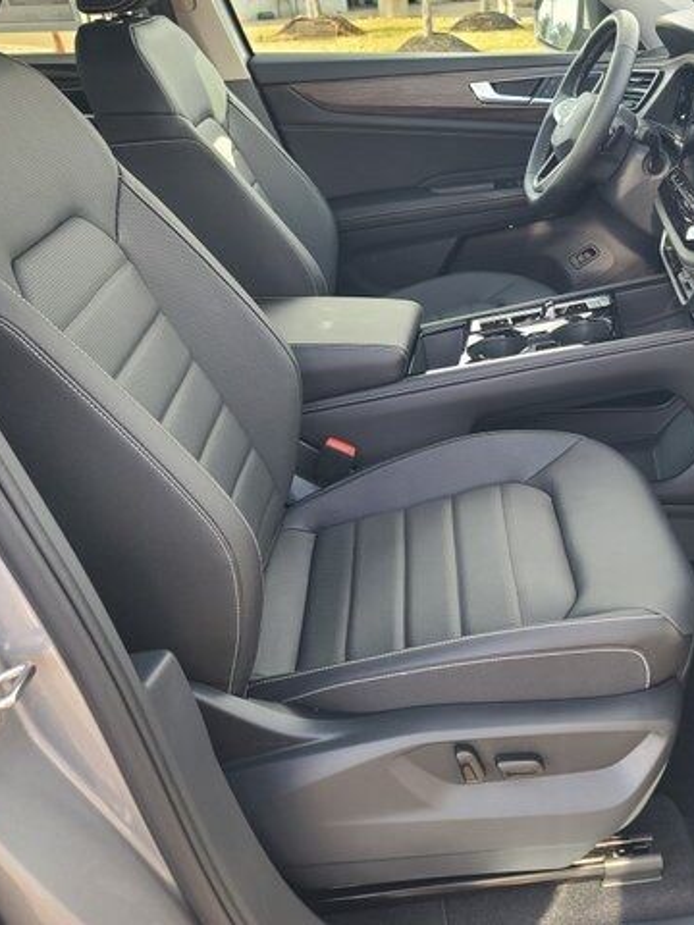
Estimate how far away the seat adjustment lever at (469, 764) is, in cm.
106.2
